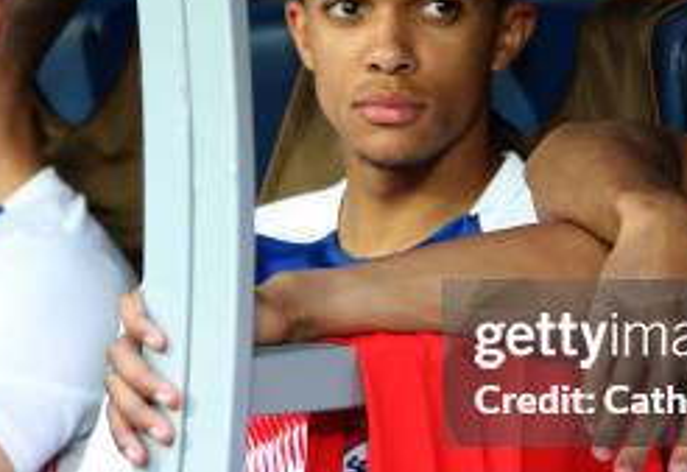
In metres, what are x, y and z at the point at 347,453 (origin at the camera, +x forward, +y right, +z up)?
(5.08, 0.00, -0.19)

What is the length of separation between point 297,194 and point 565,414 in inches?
67.1

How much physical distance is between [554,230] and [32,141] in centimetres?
180

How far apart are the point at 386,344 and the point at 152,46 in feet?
1.38

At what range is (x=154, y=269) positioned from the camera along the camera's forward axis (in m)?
4.73

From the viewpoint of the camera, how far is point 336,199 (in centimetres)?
634

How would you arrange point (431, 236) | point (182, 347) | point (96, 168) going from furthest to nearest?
point (96, 168)
point (431, 236)
point (182, 347)

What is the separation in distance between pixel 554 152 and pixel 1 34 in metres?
1.61

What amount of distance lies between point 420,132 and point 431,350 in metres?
1.06

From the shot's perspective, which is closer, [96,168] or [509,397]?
[509,397]

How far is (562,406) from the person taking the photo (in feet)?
16.5

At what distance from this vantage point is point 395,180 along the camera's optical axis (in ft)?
20.0

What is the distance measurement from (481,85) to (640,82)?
9.5 inches

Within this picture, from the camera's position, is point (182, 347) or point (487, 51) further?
point (487, 51)

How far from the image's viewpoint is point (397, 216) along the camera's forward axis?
20.1 feet

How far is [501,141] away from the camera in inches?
249

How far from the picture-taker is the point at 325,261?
20.2 feet

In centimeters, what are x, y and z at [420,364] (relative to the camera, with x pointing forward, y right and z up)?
(496, 6, -11)

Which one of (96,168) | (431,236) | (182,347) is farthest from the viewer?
(96,168)

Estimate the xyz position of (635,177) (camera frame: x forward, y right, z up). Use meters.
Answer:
(5.44, 0.27, 0.05)

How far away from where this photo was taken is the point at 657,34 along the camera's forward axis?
6.27m

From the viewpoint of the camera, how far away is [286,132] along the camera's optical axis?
6784 mm

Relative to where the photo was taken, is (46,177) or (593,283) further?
(46,177)
